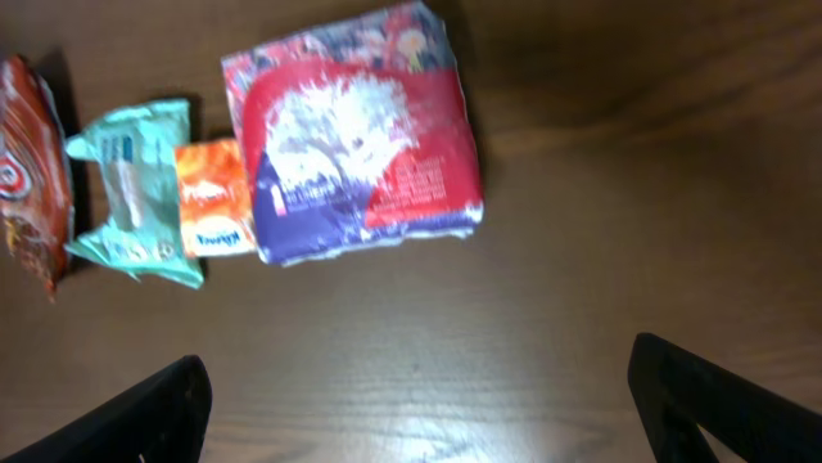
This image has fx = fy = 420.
To bring the teal packet seen at (130, 140) into the middle of the view after focusing on the purple package, should I tell the operator to pan right or left? left
Wiping the photo from its right edge toward its left edge, which gets reached sooner, the teal packet seen at (130, 140) or the purple package? the purple package
